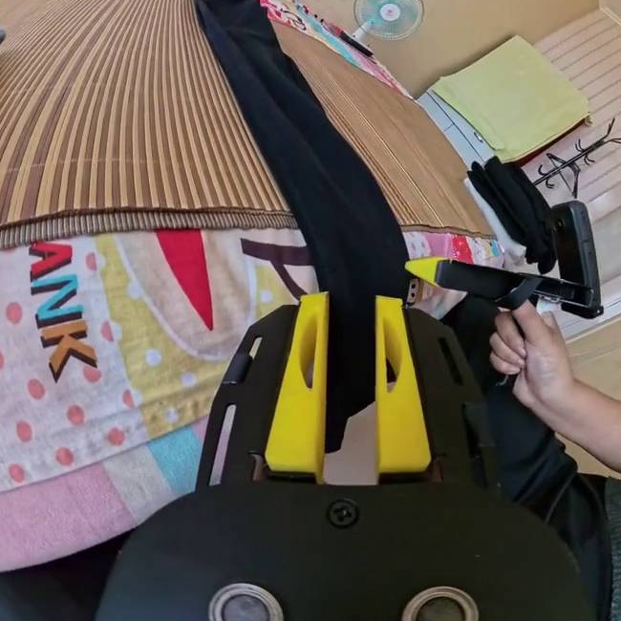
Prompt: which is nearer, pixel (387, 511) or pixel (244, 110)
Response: pixel (387, 511)

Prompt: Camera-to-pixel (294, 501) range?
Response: 5.1 centimeters

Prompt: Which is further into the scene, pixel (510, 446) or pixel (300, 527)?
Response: pixel (510, 446)

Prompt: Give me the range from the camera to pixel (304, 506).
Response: 4.9 centimeters

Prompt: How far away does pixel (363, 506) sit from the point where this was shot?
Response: 4.8 centimeters

